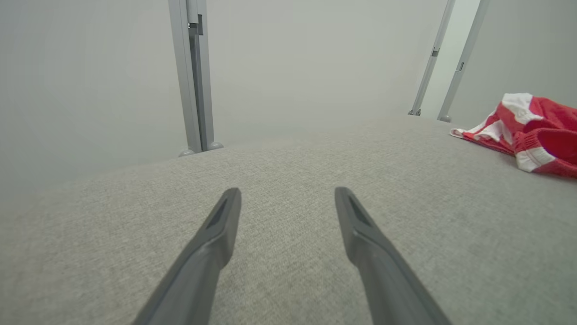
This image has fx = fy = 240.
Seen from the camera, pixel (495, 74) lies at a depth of 904 mm.
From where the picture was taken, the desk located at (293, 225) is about 148 mm away.
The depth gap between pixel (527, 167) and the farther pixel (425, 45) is 706 mm.
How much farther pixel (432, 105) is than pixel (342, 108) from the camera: 301 mm.
